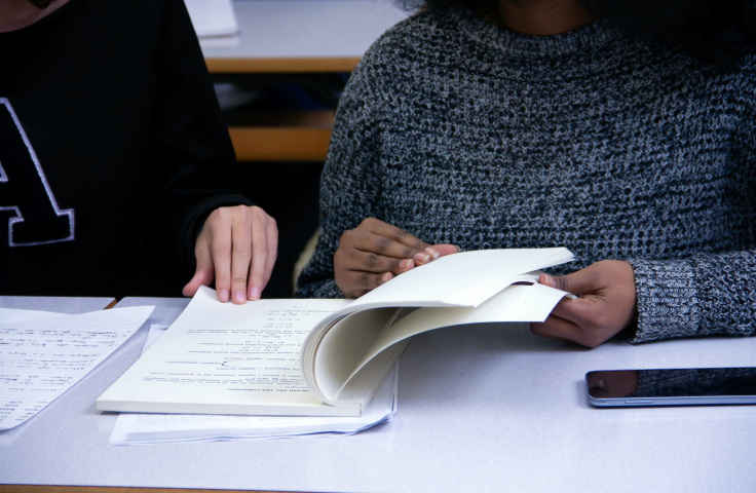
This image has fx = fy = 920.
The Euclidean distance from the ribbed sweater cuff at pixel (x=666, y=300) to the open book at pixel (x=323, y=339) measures 314 millimeters.
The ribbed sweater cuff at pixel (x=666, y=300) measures 68 millimeters across.
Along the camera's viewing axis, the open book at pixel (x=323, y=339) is 721 millimeters out.
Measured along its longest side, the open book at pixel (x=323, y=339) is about 405 millimeters.
